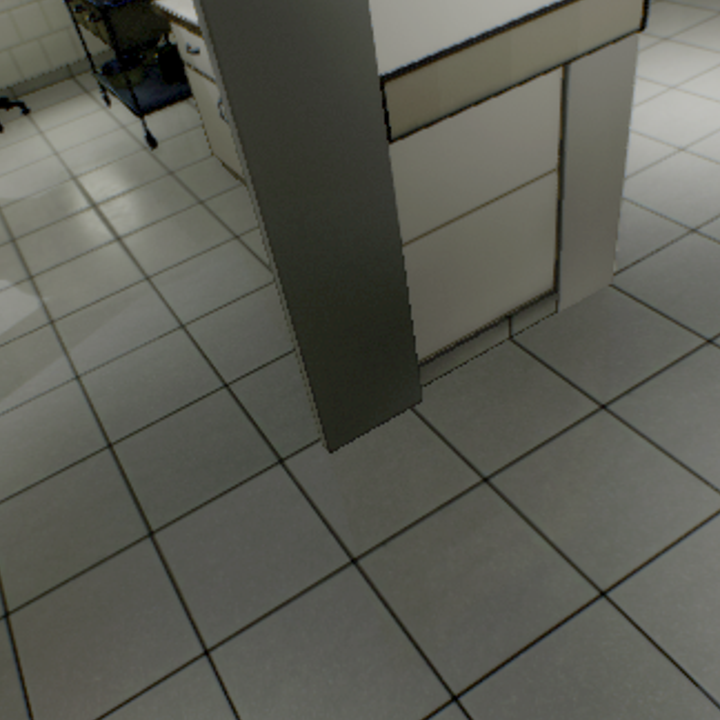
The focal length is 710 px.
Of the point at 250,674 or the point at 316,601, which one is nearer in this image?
the point at 250,674

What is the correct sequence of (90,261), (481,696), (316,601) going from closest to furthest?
(481,696), (316,601), (90,261)

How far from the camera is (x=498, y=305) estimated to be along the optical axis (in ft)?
8.75

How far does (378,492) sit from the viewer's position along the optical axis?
232 centimetres

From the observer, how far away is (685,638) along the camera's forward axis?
183 centimetres

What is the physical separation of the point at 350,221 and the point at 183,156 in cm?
287

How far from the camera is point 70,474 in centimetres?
259

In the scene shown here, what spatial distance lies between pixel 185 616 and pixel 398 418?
0.98 meters

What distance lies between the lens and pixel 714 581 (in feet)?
6.34

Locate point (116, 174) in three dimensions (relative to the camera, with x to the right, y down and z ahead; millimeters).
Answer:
(-1545, -1160, 4480)

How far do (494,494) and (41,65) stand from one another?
5.57 metres

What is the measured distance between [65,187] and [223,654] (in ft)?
11.4

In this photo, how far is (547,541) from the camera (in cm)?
209

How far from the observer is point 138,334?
10.4ft

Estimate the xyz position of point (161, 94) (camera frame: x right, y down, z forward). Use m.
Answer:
(-1.29, -1.70, 4.62)

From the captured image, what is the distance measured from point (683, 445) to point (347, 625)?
1.19 metres

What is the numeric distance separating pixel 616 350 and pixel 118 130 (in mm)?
3892

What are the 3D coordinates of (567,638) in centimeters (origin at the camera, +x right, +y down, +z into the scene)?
(54, 74, 187)

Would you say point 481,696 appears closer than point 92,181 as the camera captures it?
Yes

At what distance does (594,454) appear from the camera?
90.7 inches

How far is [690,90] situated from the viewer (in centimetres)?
404

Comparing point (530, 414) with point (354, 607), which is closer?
point (354, 607)

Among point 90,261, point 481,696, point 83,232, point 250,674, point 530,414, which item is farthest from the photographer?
point 83,232
